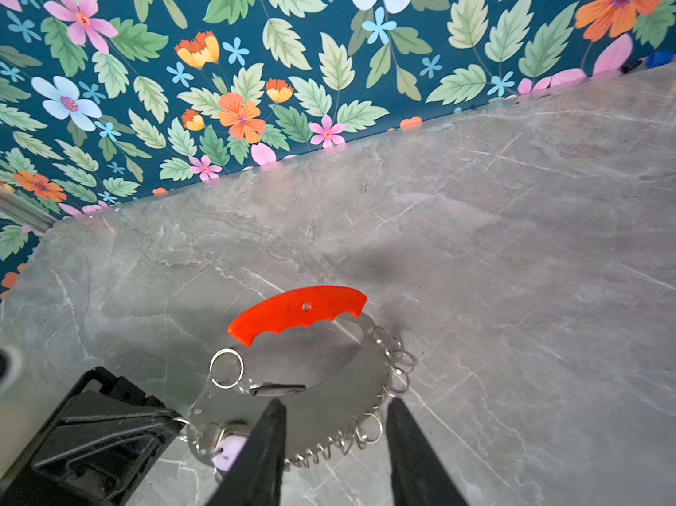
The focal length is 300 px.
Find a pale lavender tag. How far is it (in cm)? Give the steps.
Position in the image: (225, 446)
Edges: (217, 468), (236, 435)
Apparent size = √((236 − 217)² + (468 − 435)²) = 38 px
Actual size ≈ 2.3 cm
Depth = focal length × actual size ÷ apparent size = 300 × 2.3 ÷ 38 = 18.2 cm
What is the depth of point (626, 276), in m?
0.255
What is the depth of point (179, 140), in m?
0.514
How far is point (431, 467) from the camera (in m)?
0.067
